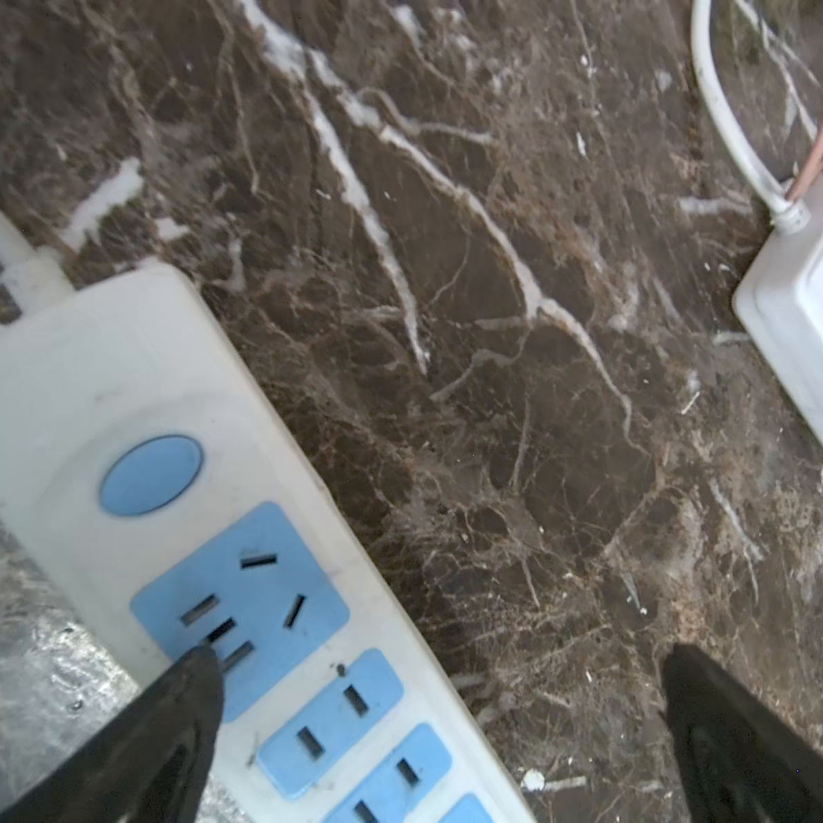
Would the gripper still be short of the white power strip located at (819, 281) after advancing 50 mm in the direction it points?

yes

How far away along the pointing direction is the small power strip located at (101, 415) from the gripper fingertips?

roughly 2.1 cm

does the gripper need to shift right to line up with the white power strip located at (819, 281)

yes

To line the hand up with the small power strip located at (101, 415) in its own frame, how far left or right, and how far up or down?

left: 7.0 cm, then up: 4.5 cm

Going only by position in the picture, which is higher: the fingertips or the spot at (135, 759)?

the fingertips

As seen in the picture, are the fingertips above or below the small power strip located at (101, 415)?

below

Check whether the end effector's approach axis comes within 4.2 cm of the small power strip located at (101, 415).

no

